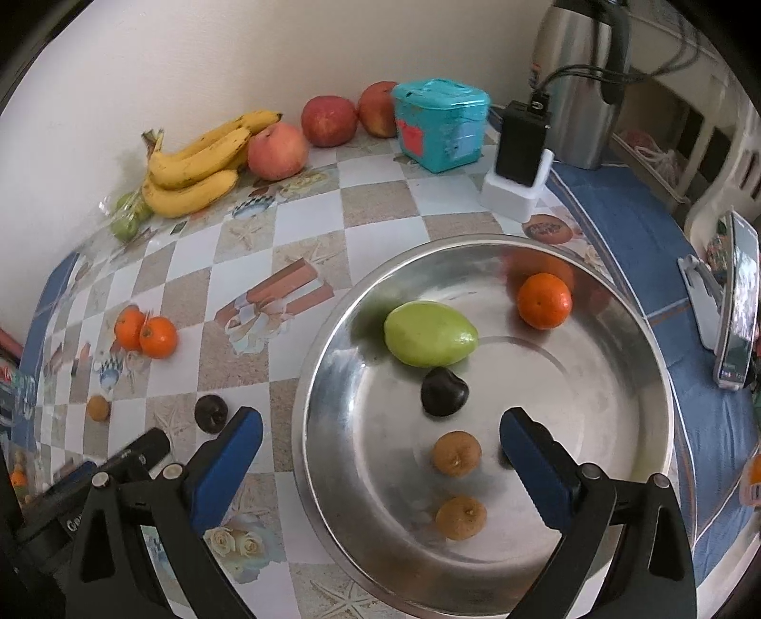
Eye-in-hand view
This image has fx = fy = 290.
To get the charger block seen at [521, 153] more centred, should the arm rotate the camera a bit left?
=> no
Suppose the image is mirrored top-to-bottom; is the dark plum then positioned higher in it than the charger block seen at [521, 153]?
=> yes
